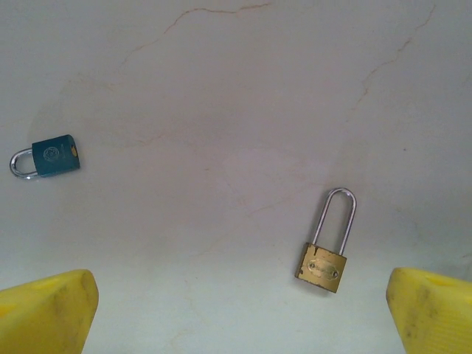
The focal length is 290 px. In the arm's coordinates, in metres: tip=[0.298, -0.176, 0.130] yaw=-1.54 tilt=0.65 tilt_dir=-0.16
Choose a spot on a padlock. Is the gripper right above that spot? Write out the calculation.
Padlock: pixel (320, 268)
Spot straight below the gripper: (218, 256)
Offset right in the image ≈ 0.070 m
Offset up in the image ≈ -0.009 m
Image right, in the arm's axes = (cos(yaw), sin(yaw)) = (cos(-1.54), sin(-1.54)) = (0.031, -1.000)
Image up, in the arm's axes = (-sin(yaw), cos(yaw)) = (1.000, 0.031)
Move = offset right · image right + offset up · image up = 0.070 · (0.031, -1.000) + (-0.009) · (1.000, 0.031) = (-0.007, -0.070) m
Goal = tip + move = (0.298, -0.176) + (-0.007, -0.070) = (0.291, -0.246) m
Distance to move = √((-0.007)² + (-0.070)²) = 0.070 m
Lined up (within 0.02 m)? 0.070 ≥ 0.02, so no
